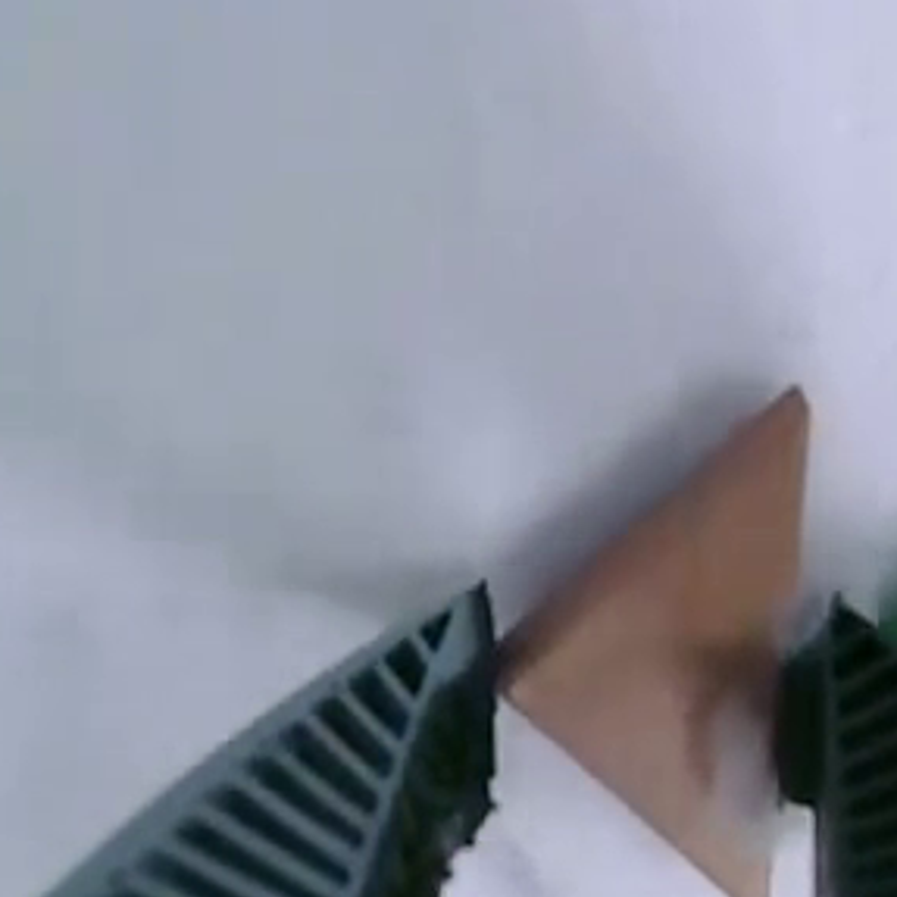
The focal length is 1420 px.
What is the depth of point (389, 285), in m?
0.12
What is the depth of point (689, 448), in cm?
12.2
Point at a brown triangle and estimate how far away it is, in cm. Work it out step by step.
Position in the image: (645, 664)
Opposite edges: (515, 629), (777, 654)
Apparent size = sqrt((777 - 515)^2 + (654 - 629)^2) = 263 px
Actual size ≈ 2.2 cm
Distance = focal length * actual size / apparent size = 1420 * 2.2 / 263 = 11.9 cm
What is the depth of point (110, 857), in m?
0.10
